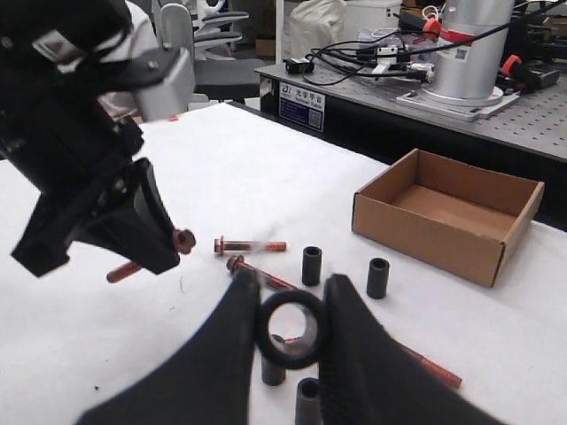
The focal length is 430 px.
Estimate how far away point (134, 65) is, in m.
0.243
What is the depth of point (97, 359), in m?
0.316
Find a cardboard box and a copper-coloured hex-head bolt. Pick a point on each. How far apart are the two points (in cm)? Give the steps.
Cardboard box: at (457, 216), depth ≈ 49.3 cm
Copper-coloured hex-head bolt: at (223, 245), depth ≈ 42.4 cm
Difference across the image ≈ 25.8 cm
Depth difference = 49.3 - 42.4 = 6.9 cm
Distance = √(difference across the image² + depth difference²) = √(25.8² + 6.9²) = 26.7 cm
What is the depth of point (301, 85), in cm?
76.7
